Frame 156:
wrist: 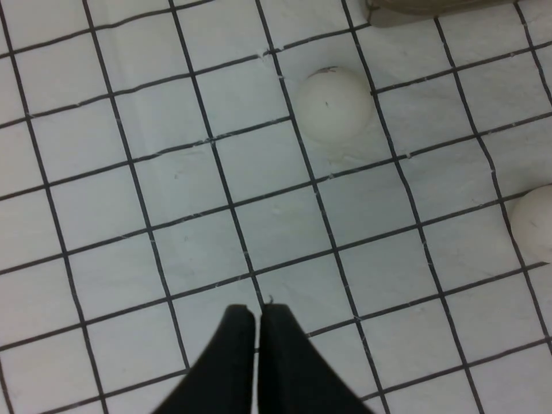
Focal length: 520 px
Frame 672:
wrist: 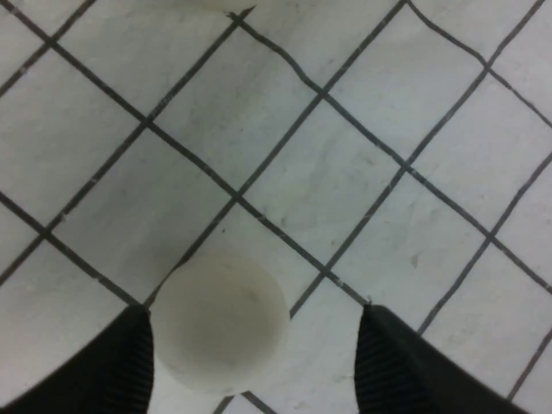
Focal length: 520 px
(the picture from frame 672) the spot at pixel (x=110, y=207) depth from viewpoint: 16.4 cm
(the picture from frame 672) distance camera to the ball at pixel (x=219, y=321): 13.2 cm
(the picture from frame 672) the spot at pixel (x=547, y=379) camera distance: 19.0 cm
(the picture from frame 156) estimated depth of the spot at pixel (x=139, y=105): 28.9 cm
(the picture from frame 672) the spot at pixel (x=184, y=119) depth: 17.2 cm
